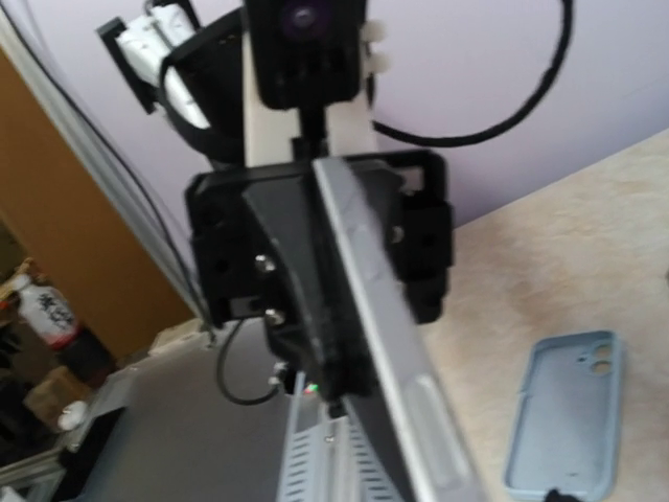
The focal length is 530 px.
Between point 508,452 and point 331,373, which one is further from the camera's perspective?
point 508,452

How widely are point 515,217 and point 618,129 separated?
0.673ft

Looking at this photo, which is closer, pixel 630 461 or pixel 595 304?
pixel 630 461

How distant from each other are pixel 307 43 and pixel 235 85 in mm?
90

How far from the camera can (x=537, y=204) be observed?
633mm

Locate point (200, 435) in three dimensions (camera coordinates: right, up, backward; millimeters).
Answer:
(-150, -213, -591)

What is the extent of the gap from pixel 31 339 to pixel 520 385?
303.6 centimetres

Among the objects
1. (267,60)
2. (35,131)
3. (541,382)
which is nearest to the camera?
(267,60)

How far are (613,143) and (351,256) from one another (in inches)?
28.02

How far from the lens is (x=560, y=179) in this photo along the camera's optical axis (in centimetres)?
70.0

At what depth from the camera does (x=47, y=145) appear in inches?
52.39

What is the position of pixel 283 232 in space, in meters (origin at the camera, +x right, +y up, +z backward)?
(-0.014, 0.006, -0.159)

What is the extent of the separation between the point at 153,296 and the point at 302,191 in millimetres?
1462

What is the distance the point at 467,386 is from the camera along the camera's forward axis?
0.449 metres

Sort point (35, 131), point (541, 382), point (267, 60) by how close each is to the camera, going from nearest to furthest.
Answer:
point (267, 60) → point (541, 382) → point (35, 131)

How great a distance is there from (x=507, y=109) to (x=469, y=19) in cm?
12.6

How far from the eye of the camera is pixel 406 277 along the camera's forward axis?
20.7 centimetres

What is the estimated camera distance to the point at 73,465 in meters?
0.655

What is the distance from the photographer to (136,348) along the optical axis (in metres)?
1.587

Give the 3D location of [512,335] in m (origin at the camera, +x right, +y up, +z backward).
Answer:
(0.168, -0.077, -0.471)

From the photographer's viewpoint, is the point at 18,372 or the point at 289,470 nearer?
the point at 289,470

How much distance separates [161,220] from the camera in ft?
2.379

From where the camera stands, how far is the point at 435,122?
67.4cm
